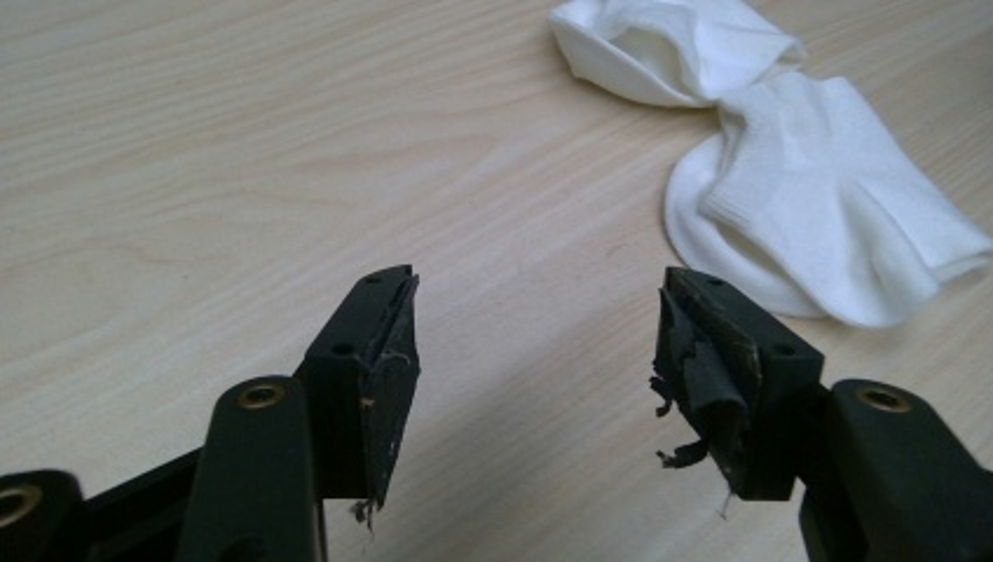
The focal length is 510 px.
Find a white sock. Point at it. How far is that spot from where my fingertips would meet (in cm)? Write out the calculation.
Where the fingertips would meet: pixel (540, 315), depth ≈ 11.4 cm
White sock: pixel (802, 190), depth ≈ 17.4 cm
Forward = object depth - fingertip depth = 17.4 - 11.4 = 6.0 cm
Right of the fingertips ≈ 9.6 cm
Down from the fingertips ≈ -3.9 cm
Straight-line distance = sqrt(forward^2 + right^2 + down^2) = sqrt(6.0^2 + 9.6^2 + (-3.9)^2) = 12.0 cm
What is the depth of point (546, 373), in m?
0.138
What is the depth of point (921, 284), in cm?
15.2
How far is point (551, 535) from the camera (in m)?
0.118
